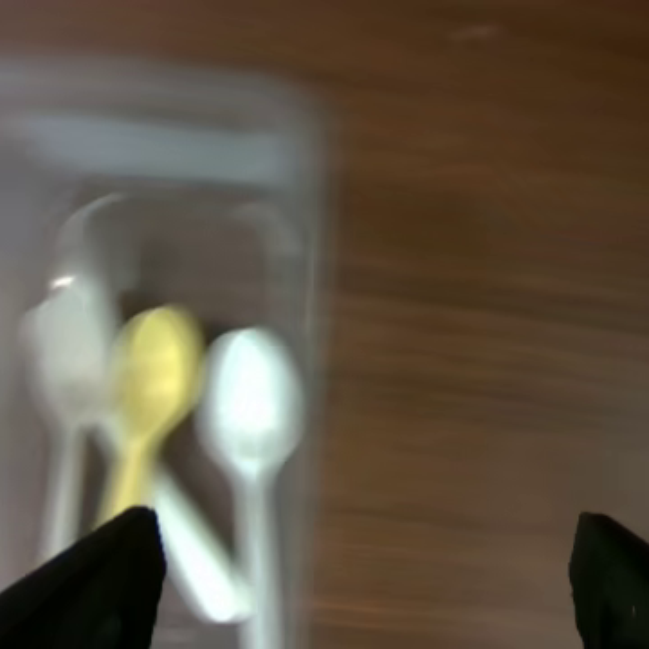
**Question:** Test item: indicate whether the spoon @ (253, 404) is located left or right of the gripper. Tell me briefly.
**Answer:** Confirmed: left.

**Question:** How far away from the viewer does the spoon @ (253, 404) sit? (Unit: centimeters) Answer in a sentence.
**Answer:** Its depth is about 24.9 cm.

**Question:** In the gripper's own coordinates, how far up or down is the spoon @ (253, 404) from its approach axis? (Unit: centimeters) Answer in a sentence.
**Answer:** Move 6.4 cm down.

